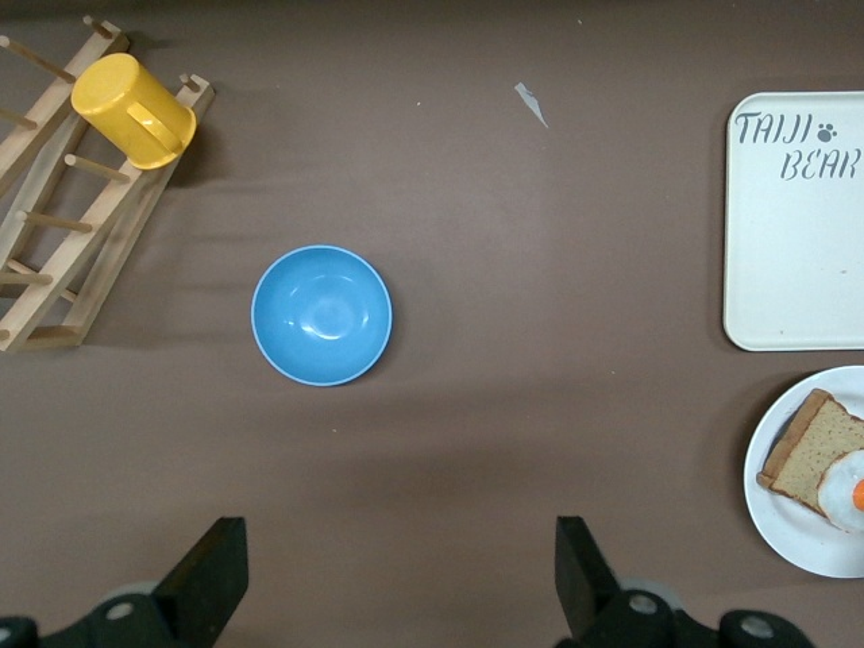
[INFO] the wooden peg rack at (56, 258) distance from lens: 47 cm
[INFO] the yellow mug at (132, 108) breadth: 6 cm
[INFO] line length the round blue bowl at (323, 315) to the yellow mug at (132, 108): 24 cm
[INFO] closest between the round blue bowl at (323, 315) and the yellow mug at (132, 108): the yellow mug
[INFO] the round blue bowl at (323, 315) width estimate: 14 cm
